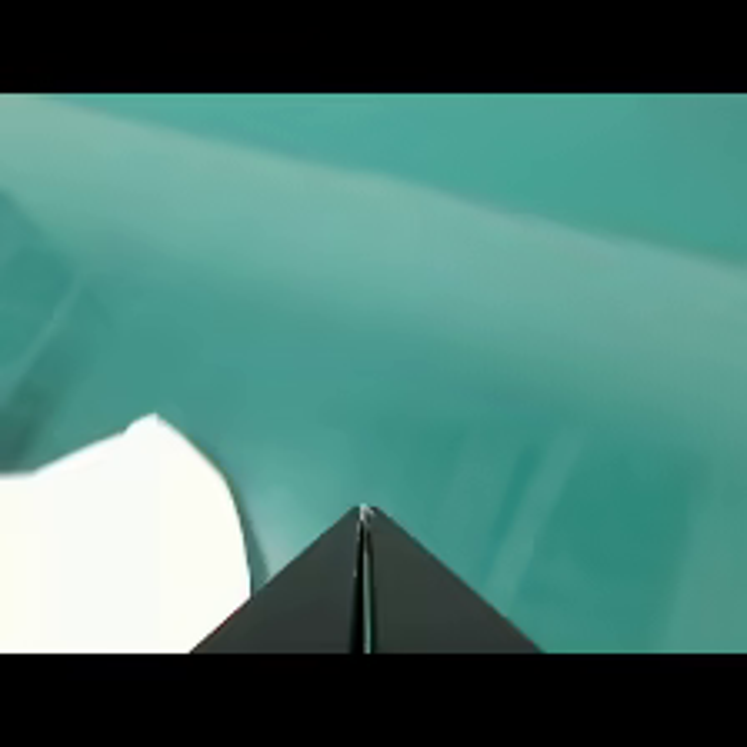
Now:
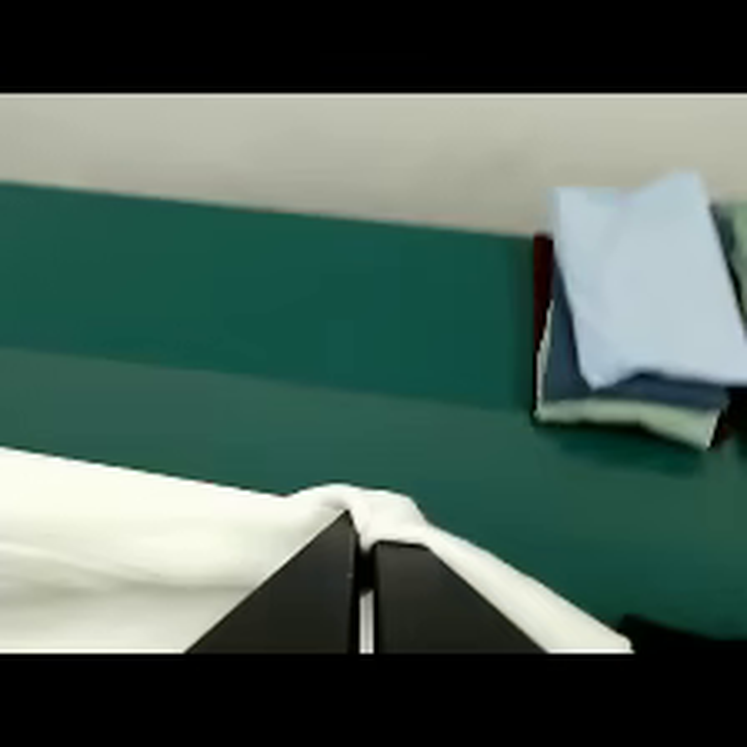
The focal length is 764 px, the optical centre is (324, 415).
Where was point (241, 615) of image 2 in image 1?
on the gripper
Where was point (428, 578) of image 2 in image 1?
on the gripper
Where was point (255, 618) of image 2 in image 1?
on the gripper
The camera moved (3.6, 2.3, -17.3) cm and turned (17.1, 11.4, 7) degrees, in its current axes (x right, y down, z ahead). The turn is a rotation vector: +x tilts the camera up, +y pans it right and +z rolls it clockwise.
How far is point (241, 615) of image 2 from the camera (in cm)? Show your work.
In image 1: it moves with the camera, so can't triangulate
Depth by eye: about 11.4 cm
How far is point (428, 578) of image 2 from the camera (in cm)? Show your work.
In image 1: it moves with the camera, so can't triangulate
Depth by eye: about 12.6 cm
